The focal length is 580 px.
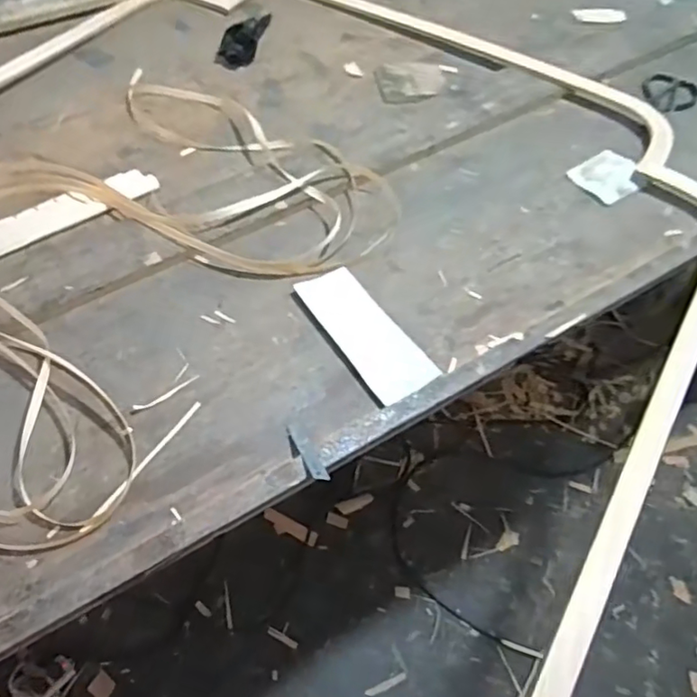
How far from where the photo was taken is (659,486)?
1.93 meters

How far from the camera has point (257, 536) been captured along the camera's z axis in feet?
4.86

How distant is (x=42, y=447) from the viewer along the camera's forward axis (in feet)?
2.21

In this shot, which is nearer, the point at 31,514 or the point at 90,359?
the point at 31,514

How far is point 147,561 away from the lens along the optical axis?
0.60 m

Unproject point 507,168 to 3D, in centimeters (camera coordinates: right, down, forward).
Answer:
(26.5, -30.7, 119.0)

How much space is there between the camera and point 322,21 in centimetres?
139.3

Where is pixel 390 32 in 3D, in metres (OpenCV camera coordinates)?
(0.066, -0.650, 1.402)

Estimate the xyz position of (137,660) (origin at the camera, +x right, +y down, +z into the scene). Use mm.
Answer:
(-509, 759, 1251)

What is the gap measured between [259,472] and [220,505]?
67mm

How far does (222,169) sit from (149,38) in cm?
44.7

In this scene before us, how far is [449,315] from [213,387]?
1.236 ft

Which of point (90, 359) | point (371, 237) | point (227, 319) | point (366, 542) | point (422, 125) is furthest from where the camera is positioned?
point (366, 542)

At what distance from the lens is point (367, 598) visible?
4.816 ft

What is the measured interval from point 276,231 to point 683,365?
619 mm

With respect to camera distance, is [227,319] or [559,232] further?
[559,232]

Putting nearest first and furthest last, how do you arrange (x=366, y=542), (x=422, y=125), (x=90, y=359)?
(x=90, y=359) < (x=422, y=125) < (x=366, y=542)

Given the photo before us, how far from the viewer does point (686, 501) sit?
191.1 centimetres

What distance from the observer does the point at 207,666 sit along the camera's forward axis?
1.29 meters

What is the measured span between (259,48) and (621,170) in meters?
0.73

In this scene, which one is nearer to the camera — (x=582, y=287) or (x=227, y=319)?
(x=227, y=319)

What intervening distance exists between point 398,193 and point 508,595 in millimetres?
1066

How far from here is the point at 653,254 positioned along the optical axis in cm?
108.7
